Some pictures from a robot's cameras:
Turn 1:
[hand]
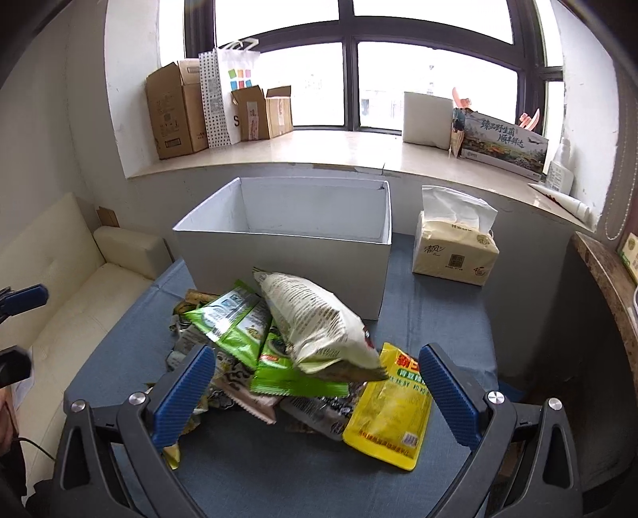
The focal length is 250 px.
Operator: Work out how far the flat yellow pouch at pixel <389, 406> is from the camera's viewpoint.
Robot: Somewhere near 20.4 centimetres.
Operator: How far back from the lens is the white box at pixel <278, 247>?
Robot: About 27.6 centimetres.
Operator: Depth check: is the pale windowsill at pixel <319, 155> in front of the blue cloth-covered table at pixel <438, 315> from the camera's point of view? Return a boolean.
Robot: False
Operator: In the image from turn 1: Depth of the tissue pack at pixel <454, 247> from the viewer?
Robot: Close to 32.6 centimetres.
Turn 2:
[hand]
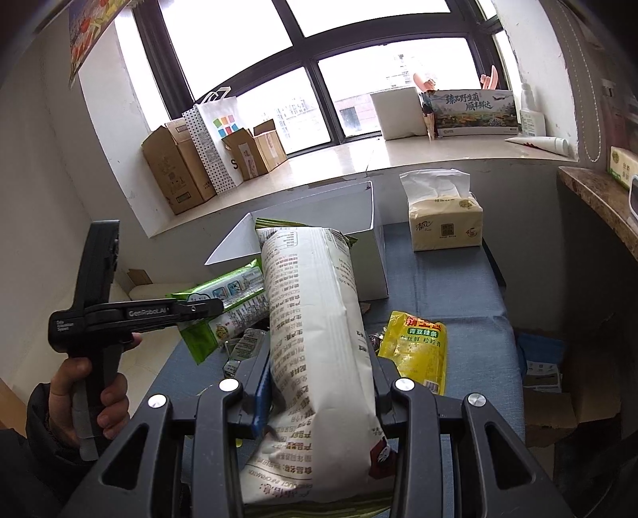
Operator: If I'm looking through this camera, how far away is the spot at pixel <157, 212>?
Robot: I'd say 90.8 centimetres.
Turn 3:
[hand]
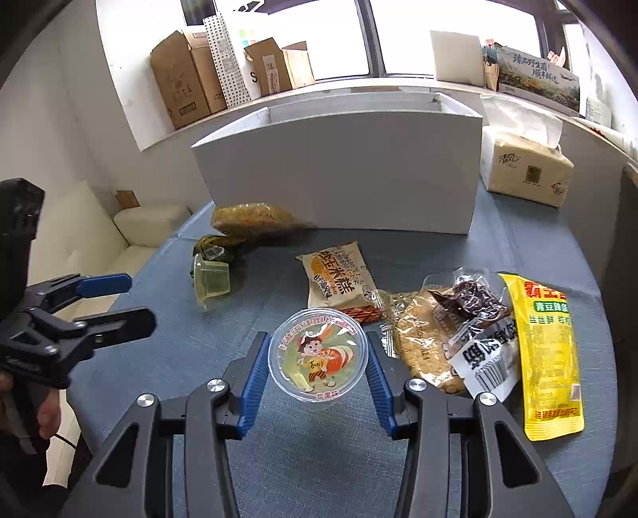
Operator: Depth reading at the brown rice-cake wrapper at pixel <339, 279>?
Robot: About 18.2 centimetres from the camera.
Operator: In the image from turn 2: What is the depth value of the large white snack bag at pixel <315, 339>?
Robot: Its depth is about 8.3 centimetres.
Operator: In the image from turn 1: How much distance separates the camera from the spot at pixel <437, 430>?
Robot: About 19.6 centimetres from the camera.
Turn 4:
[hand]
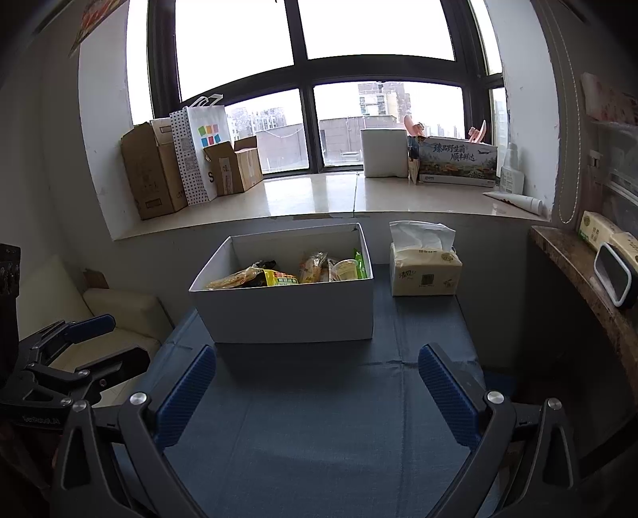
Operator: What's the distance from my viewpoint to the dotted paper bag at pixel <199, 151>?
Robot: 77.5 centimetres or so.
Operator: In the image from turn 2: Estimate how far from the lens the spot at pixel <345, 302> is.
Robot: I'd estimate 9.4 centimetres.
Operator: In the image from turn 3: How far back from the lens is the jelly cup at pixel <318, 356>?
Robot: I'd say 10.6 centimetres.
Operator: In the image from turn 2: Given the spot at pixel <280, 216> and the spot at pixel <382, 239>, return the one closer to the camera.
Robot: The spot at pixel <382, 239> is nearer the lens.
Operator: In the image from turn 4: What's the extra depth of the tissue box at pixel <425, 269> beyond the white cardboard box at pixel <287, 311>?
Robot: 5.9 centimetres more distance.
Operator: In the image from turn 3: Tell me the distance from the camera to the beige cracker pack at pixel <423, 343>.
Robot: That's 13.4 centimetres.
